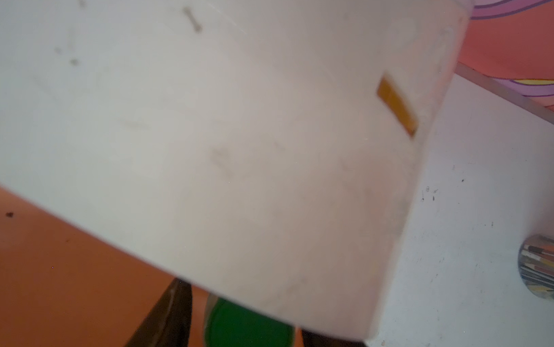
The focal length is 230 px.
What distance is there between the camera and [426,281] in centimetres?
34.9

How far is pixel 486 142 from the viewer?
15.19 inches

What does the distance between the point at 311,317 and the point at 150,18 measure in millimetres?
78

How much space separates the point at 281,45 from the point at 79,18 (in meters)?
0.04

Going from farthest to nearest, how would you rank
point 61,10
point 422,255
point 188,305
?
point 422,255
point 188,305
point 61,10

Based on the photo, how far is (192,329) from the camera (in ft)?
0.28

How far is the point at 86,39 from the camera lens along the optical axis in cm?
4.3

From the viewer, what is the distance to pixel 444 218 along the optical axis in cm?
36.2

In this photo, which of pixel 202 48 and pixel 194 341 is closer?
pixel 202 48

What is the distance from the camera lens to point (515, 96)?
0.41 m

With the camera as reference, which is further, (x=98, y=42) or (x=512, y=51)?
(x=512, y=51)

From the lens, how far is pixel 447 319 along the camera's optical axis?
353mm

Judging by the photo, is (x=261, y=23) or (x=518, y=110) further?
(x=518, y=110)

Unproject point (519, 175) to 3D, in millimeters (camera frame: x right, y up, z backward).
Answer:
(363, -1, -395)

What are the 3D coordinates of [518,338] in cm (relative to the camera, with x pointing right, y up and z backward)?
(33.3, -21.3, -37.6)

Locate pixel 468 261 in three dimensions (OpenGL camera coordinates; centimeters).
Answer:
(26.8, -11.5, -36.6)

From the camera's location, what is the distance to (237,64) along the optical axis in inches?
1.93

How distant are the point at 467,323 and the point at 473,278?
5.6cm

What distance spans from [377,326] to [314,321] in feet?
1.06

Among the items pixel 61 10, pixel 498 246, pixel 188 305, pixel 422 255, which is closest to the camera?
pixel 61 10

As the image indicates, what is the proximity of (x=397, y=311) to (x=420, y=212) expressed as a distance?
128mm

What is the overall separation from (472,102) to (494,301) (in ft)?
0.88

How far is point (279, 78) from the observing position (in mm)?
52
